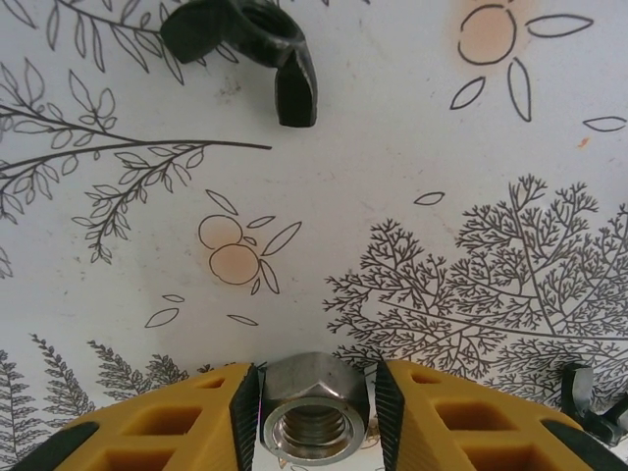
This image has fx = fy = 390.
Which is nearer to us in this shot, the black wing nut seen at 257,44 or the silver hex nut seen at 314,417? The black wing nut is closer to the camera.
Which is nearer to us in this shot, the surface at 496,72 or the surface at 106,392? The surface at 496,72 is closer to the camera.
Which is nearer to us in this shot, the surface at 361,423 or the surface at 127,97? The surface at 127,97 is closer to the camera.
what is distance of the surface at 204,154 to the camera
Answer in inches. Looks like 2.8 in.
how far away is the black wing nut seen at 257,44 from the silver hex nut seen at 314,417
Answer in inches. The distance is about 3.2 in.
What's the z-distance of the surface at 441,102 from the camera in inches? 2.6 in from the camera.
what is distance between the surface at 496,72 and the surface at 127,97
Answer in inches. Roughly 2.5 in in a straight line.
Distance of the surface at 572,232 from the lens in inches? Close to 3.1 in.
